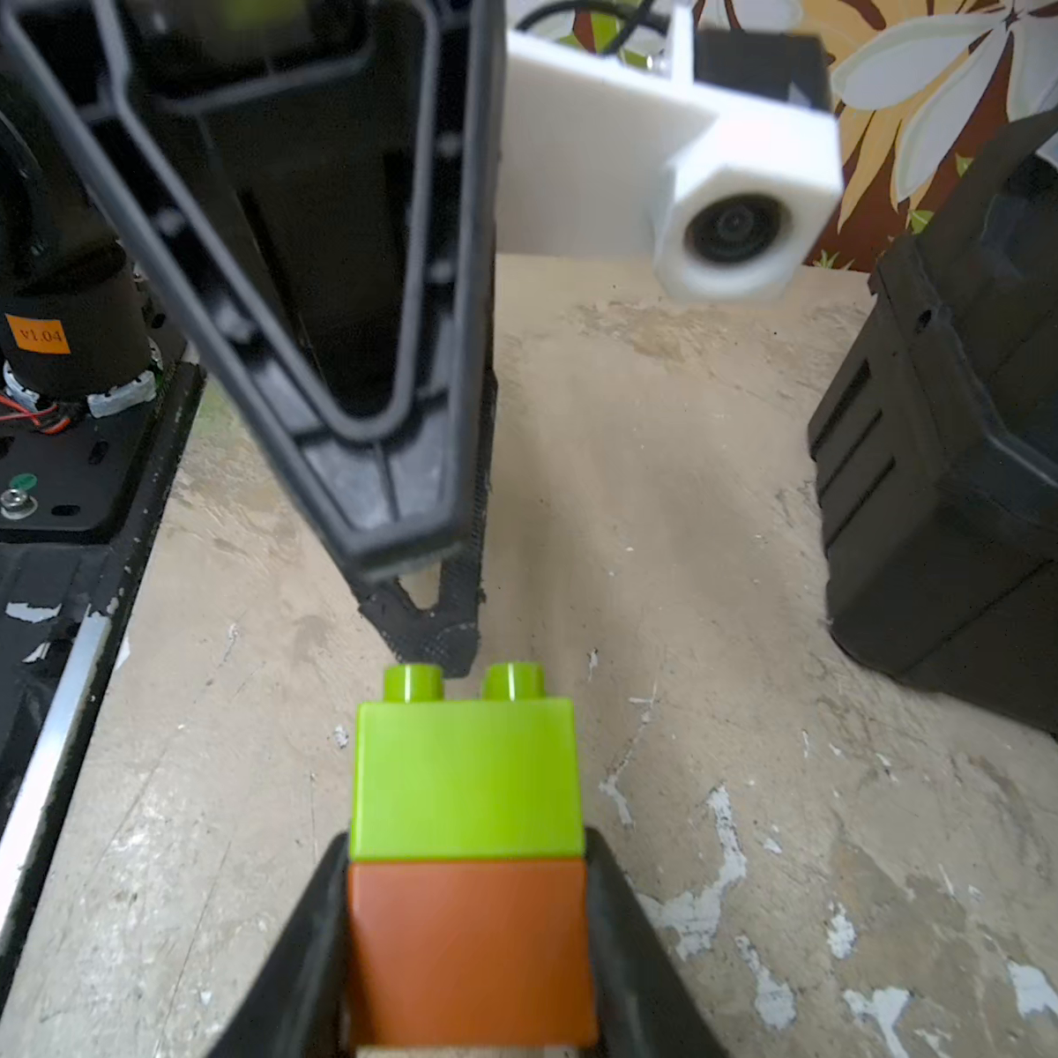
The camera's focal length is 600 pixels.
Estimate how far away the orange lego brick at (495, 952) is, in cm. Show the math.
True span ≈ 2.9 cm
Edges: (353, 955), (587, 951)
Span in the image = √((587 − 353)² + (955 − 951)²) = 234 px
Depth = focal length × true span / span in the image = 600 × 2.9 / 234 = 7.4 cm
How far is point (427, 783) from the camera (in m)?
0.08
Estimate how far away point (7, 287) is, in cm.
23.9
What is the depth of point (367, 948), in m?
0.07
